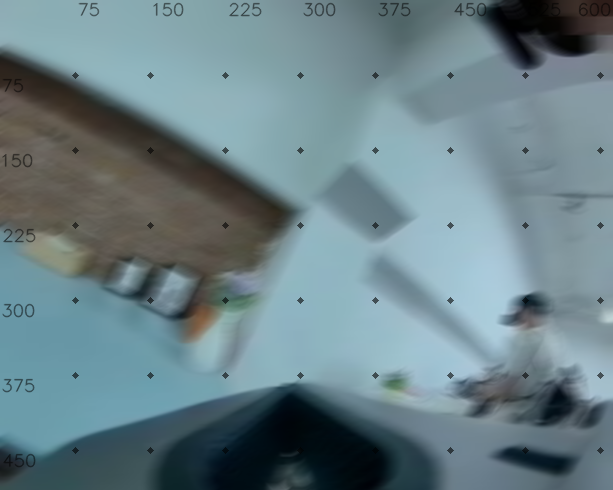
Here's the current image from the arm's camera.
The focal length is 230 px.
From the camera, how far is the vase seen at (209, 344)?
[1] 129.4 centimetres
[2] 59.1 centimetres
2
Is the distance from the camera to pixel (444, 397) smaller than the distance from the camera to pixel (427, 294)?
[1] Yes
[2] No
1
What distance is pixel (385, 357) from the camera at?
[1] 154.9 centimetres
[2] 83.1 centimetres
1
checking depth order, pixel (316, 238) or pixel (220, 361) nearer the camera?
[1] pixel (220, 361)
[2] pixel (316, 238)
1
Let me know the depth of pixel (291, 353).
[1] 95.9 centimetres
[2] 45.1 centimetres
1
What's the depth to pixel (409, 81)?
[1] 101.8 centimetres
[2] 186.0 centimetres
1
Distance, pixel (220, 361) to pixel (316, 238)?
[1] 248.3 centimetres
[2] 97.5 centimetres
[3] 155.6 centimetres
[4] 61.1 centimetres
4
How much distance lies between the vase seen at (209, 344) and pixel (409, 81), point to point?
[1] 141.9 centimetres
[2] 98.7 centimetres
1
